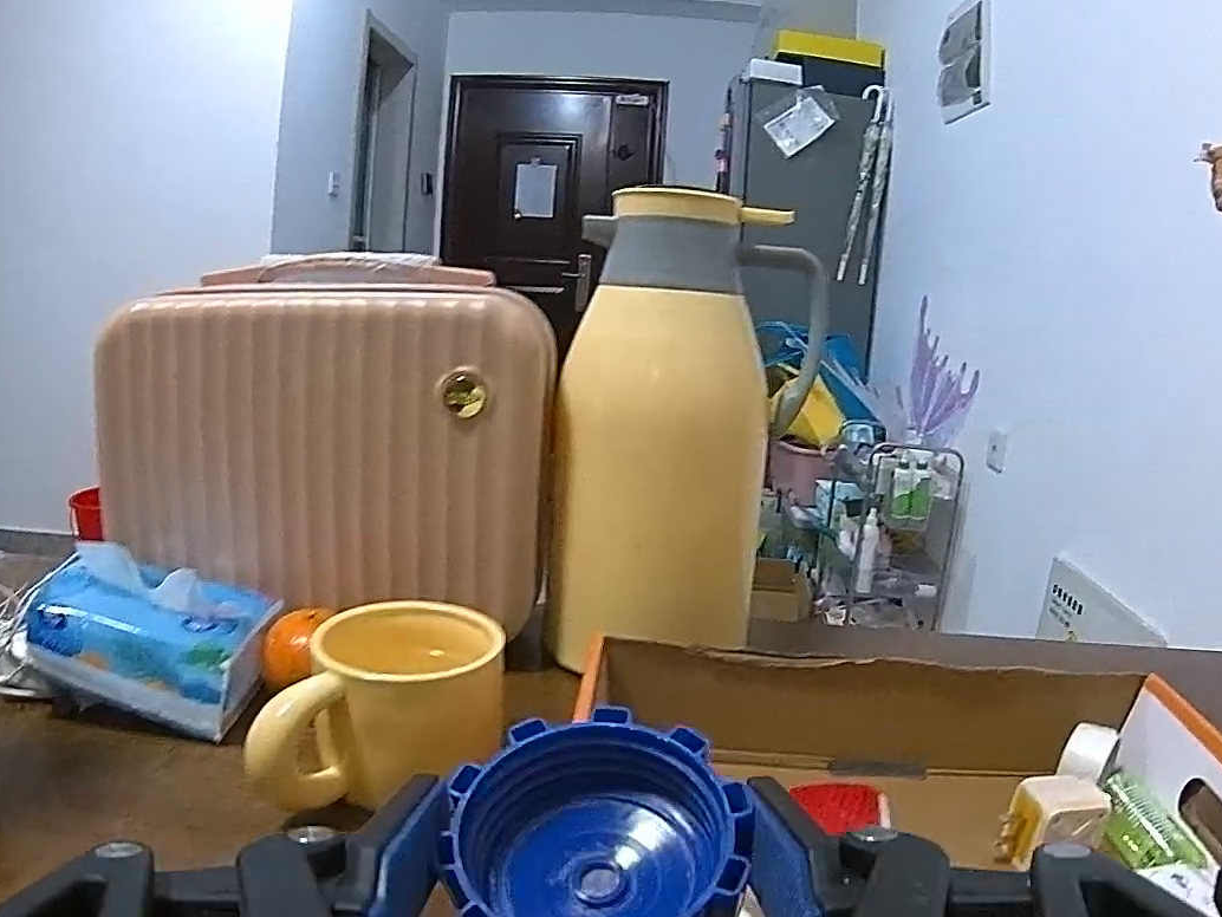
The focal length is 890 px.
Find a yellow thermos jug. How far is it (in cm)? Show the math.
Pixel: (662, 423)
Endpoints: (555, 416), (765, 450)
Size in pixels = √((765 − 555)² + (450 − 416)²) = 213 px
True size ≈ 13.5 cm
Depth = focal length × true size / size in pixels = 890 × 13.5 / 213 = 56.4 cm
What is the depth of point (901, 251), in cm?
263.6
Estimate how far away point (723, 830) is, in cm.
13.7
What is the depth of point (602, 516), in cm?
54.5
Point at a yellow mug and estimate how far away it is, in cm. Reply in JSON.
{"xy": [400, 696], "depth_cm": 38.7}
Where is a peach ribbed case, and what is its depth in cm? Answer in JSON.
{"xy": [281, 444], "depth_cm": 52.1}
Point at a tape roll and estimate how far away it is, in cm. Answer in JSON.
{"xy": [1089, 754], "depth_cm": 42.1}
